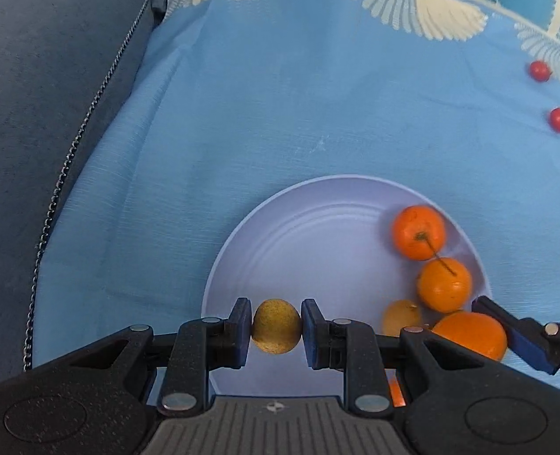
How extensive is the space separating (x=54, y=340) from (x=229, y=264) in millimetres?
127

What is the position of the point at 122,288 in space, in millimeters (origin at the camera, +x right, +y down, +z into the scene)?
(-105, 41, 200)

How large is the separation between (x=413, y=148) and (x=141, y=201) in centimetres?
22.0

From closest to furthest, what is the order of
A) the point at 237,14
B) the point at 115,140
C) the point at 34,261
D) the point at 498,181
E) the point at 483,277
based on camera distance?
the point at 34,261
the point at 483,277
the point at 115,140
the point at 498,181
the point at 237,14

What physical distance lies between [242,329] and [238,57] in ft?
0.846

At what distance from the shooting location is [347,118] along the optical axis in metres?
0.262

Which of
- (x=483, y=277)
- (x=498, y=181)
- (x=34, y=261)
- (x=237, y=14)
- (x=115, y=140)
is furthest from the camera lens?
(x=237, y=14)

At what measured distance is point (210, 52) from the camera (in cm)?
27.7

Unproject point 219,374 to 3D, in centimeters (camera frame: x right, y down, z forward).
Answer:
(-3.5, 8.4, 17.3)

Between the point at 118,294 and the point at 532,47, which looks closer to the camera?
the point at 118,294

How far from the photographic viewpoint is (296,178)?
0.240 metres

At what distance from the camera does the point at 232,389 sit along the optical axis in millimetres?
172

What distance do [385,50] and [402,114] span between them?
0.287 feet

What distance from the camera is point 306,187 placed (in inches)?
8.35

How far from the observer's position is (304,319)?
0.447 ft

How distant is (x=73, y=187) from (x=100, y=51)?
12.7 centimetres

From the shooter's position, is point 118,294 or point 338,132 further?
point 338,132

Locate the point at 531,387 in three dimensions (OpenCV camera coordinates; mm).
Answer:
(55, 35, 49)

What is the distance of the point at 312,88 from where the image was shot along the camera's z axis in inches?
10.67

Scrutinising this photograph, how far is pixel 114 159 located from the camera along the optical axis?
22.2 centimetres

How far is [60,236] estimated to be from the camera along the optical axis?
0.188 m

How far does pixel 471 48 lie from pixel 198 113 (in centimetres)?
33.0

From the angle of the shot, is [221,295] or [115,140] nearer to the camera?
[221,295]
